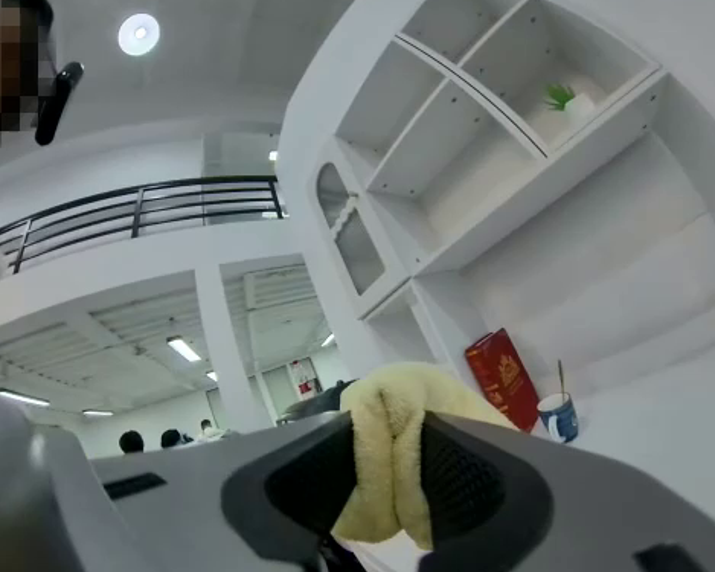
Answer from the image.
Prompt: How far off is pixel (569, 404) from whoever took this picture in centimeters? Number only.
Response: 30.2

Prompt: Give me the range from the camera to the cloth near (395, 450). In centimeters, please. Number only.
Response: 8.8

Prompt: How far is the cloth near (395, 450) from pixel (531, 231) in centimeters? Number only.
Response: 69.0

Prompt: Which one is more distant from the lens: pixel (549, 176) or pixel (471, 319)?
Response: pixel (471, 319)

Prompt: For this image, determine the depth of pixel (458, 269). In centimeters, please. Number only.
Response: 71.0

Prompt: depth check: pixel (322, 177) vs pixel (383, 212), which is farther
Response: pixel (322, 177)

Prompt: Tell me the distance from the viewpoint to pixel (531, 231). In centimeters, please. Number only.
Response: 53.3

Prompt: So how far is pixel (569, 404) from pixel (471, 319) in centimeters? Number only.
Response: 34.8

